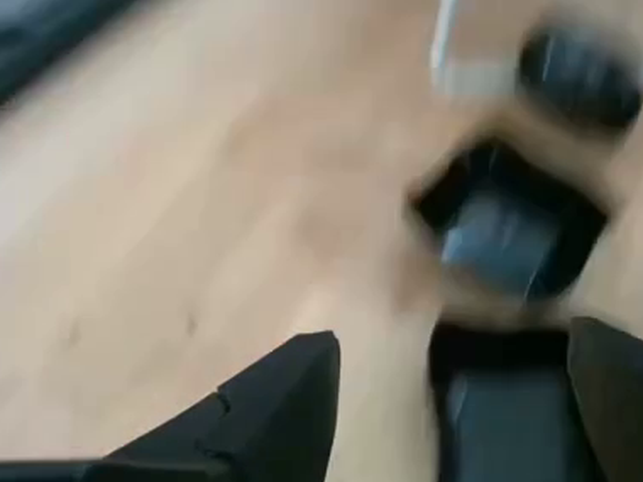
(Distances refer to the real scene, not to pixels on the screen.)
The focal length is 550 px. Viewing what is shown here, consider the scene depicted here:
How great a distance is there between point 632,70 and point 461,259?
0.608ft

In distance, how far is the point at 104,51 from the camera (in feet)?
1.214

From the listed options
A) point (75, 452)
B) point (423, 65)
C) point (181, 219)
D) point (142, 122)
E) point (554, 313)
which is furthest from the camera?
point (423, 65)

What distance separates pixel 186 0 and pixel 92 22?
6.6cm

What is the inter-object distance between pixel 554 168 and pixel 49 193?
0.938 feet

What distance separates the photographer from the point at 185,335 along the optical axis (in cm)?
26.9

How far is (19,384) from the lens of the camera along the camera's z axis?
0.847ft

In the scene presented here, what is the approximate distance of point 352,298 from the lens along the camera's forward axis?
278 mm

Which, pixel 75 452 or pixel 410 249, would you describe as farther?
pixel 410 249

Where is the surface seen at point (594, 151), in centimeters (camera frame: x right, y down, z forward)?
(17.5, -5.8, 33.0)

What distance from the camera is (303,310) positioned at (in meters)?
0.275

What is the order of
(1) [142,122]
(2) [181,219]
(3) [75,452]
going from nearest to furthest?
1. (3) [75,452]
2. (2) [181,219]
3. (1) [142,122]

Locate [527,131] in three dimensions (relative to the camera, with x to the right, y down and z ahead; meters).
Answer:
(0.133, -0.071, 0.339)

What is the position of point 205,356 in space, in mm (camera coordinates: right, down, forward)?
(-52, 53, 264)

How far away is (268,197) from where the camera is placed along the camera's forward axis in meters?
0.310

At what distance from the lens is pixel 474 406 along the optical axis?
218mm

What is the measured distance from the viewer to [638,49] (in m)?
0.384

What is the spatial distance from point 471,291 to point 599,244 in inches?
3.35

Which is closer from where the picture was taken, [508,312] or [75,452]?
[75,452]

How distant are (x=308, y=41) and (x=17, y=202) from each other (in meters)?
0.202

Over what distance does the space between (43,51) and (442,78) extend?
0.246 meters

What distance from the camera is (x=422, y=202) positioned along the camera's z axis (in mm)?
287

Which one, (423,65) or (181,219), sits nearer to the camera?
(181,219)
